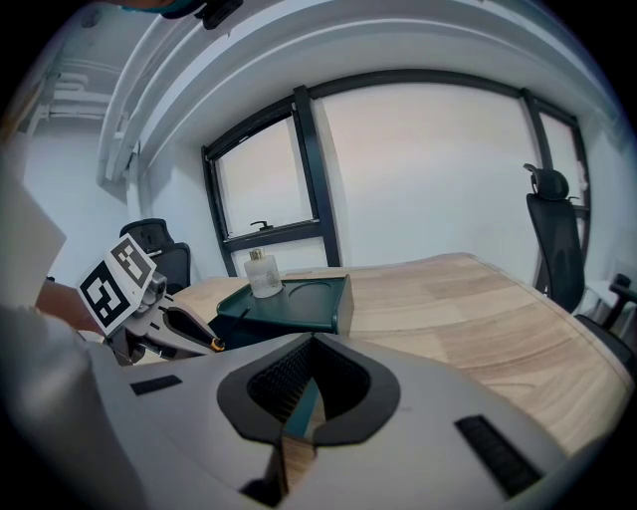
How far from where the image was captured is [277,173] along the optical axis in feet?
2.828

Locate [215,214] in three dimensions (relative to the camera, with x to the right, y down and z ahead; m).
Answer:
(-0.782, -0.330, 1.003)

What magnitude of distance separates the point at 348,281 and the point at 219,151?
1280 millimetres

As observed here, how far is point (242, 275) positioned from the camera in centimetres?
116.3

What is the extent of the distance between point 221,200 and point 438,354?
4.531 feet

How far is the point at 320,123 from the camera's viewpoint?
0.707 metres

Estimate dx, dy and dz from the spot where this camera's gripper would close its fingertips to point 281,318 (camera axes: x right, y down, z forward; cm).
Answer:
(-4.7, 3.7, 10.5)

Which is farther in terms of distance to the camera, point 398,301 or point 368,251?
point 368,251

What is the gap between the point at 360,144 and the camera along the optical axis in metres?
0.696

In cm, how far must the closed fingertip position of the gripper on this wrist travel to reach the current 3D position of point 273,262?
21.5

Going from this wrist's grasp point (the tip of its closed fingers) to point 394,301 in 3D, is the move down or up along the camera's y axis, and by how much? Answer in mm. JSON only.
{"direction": "down", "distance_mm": 41}

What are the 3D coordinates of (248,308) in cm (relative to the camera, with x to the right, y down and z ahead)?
(-12.2, 8.9, 24.4)

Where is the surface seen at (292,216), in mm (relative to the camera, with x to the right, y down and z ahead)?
(-160, -259, 922)

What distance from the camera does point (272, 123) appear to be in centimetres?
72.2

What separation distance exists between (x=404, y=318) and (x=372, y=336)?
7.3 centimetres

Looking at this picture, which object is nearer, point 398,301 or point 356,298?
point 398,301

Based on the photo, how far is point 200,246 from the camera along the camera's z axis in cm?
90.8

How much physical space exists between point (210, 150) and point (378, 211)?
1306 millimetres

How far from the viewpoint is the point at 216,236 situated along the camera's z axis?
1.038 m

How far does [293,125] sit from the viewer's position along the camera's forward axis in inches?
28.87

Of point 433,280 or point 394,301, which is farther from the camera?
point 433,280

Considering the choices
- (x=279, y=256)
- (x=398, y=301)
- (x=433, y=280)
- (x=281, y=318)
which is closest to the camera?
(x=281, y=318)

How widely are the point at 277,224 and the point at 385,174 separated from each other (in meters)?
0.721

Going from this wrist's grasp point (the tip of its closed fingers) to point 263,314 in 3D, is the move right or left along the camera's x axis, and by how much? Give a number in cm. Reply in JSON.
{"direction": "left", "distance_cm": 8.2}

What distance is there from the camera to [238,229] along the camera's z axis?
106.9cm

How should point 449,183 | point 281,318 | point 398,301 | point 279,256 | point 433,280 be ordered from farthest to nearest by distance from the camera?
point 279,256, point 449,183, point 433,280, point 398,301, point 281,318

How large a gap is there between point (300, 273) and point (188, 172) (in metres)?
1.102
